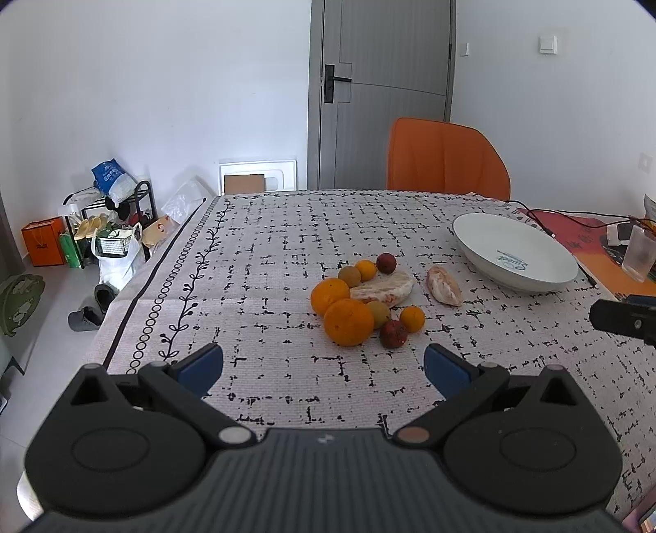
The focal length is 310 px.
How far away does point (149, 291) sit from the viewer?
12.13 inches

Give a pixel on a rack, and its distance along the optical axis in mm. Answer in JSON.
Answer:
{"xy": [143, 193], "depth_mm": 1566}

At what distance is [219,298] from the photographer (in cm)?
30.5

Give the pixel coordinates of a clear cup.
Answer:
[638, 256]

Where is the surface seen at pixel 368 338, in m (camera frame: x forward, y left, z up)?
(0.269, -0.039, -0.058)

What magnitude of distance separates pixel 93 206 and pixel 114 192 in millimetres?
295

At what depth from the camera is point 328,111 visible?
156.2 cm

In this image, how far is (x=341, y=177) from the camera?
1.779 metres

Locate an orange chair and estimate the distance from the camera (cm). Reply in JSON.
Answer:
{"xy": [447, 162], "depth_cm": 88.2}

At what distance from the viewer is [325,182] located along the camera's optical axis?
70.35 inches

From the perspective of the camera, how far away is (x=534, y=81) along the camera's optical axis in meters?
0.862

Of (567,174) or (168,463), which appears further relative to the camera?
(567,174)

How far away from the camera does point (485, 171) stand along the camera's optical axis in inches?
34.34

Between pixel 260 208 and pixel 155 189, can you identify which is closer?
pixel 260 208

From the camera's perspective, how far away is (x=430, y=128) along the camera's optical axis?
2.778 ft

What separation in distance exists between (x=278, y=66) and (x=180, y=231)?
1.439 meters

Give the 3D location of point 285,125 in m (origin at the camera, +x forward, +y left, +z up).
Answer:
(1.591, 0.227, 0.846)

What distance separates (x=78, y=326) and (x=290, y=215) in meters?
1.416

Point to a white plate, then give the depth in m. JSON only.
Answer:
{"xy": [515, 252], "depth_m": 0.409}

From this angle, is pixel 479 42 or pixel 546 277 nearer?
pixel 546 277

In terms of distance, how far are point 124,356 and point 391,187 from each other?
726 millimetres
